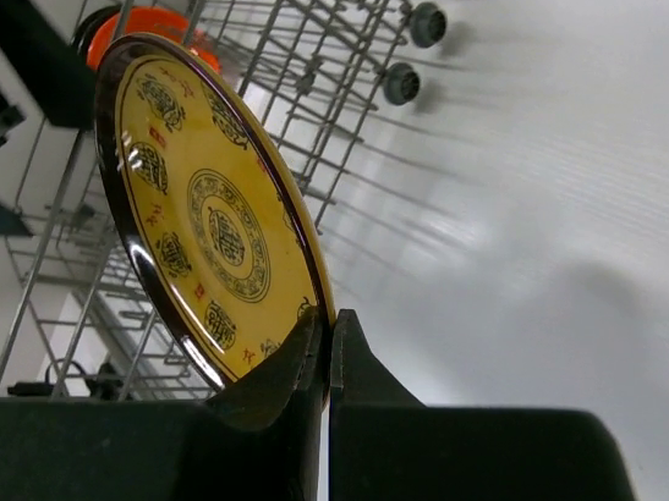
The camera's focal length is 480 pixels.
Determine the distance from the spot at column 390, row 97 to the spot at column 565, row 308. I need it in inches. 8.7
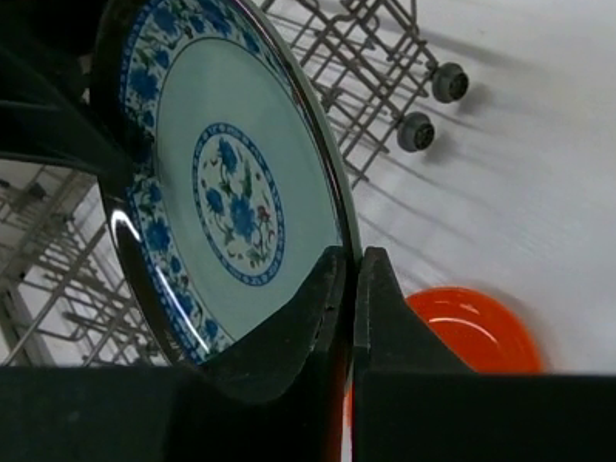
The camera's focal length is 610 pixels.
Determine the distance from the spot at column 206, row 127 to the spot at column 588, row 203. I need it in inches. 13.0
